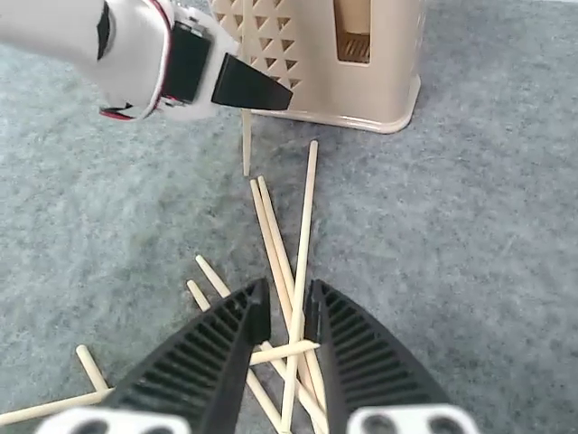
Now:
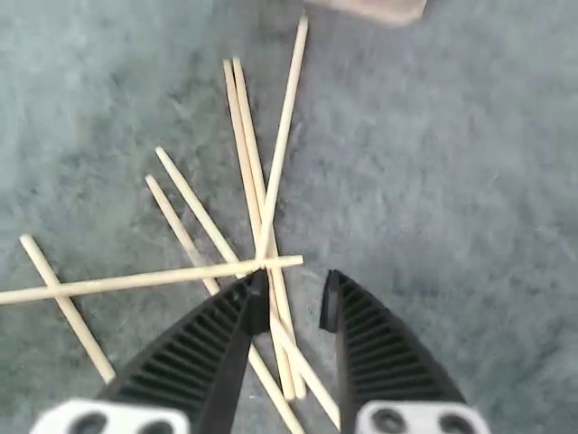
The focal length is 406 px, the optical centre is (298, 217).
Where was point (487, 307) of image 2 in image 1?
[530, 374]
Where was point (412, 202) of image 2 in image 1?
[432, 277]
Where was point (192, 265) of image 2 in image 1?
hidden
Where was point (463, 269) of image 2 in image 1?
[497, 337]
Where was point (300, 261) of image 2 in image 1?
hidden
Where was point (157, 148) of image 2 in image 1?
[196, 256]
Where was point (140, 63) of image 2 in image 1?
[182, 190]
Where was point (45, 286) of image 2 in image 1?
[94, 392]
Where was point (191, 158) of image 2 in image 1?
[226, 261]
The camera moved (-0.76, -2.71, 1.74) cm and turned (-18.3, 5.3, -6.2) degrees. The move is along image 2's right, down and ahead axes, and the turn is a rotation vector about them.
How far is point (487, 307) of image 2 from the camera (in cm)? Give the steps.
Same point in image 1: (530, 374)
Lens distortion: small
With the camera's turn undone = (530, 374) rotated by (18.3, -5.3, 6.2) degrees = (459, 253)
Parallax in y = 253 − 307 = -54 px
Pixels from centre = 253 − 217 = 36 px
Depth = (focal length × move down − pixels from centre × move ahead) / parallax = (406 × (-2.71) − 36 × 1.74) / (-54) = (-1100.26 − 62.64) / (-54) = -1162.9 / (-54) = 21.5 cm
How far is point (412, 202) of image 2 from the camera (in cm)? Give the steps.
Same point in image 1: (432, 277)
Lens distortion: small
With the camera's turn undone = (432, 277) rotated by (18.3, -5.3, 6.2) degrees = (391, 158)
Parallax in y = 158 − 202 = -44 px
Pixels from centre = 158 − 217 = -59 px
Depth = (focal length × move down − pixels from centre × move ahead) / parallax = (406 × (-2.71) − (-59) × 1.74) / (-44) = (-1100.26 − (-102.66)) / (-44) = -997.6 / (-44) = 22.7 cm
